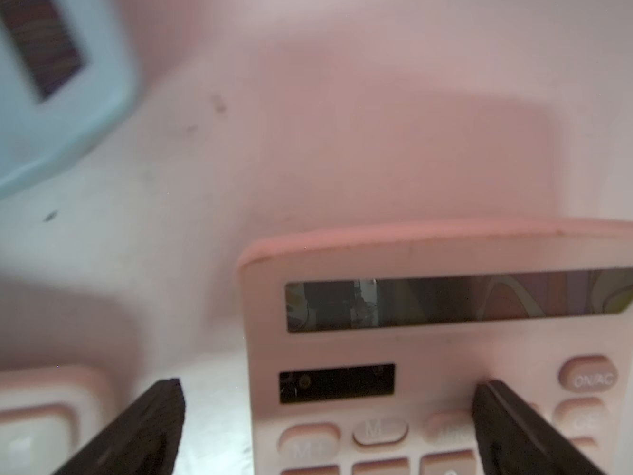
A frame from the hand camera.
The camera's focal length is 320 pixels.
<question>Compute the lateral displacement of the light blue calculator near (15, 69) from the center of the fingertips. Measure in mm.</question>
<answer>About 74 mm to the left.</answer>
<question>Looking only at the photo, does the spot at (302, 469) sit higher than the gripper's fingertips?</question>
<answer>No.</answer>
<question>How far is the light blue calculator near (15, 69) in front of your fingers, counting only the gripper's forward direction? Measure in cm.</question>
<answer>Approx. 1.7 cm.</answer>
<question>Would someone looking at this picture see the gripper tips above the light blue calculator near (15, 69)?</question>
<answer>No.</answer>
